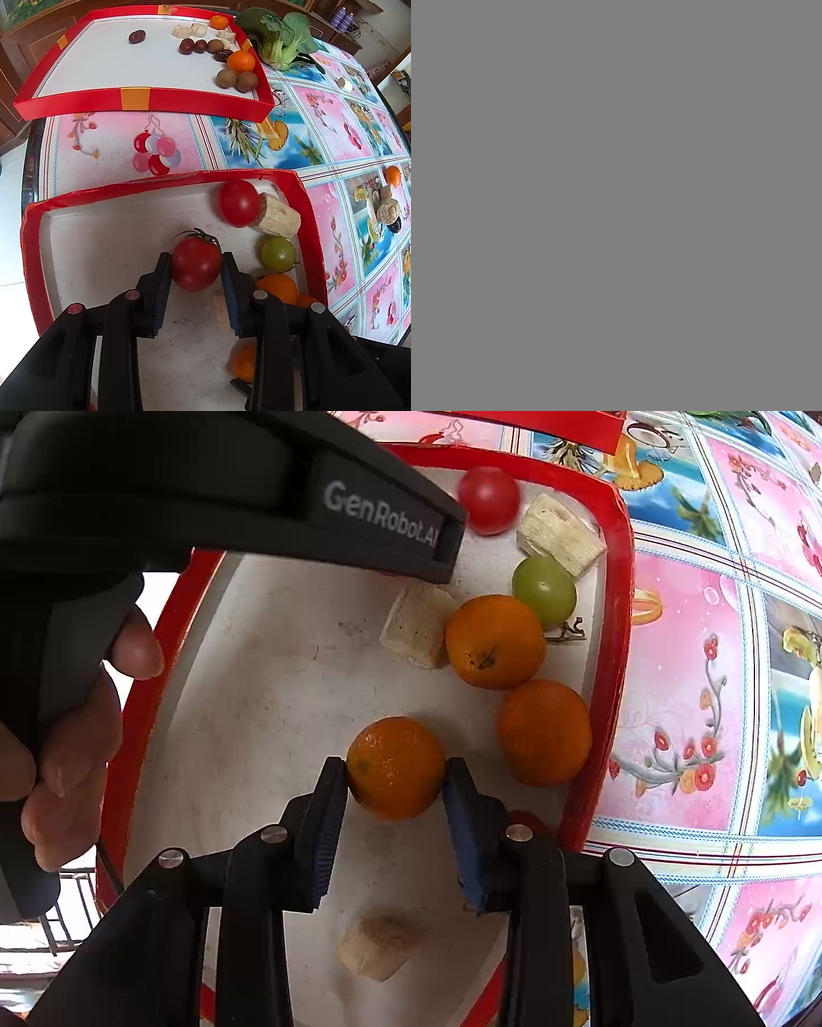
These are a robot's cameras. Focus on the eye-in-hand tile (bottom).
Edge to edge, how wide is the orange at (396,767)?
3.3 centimetres
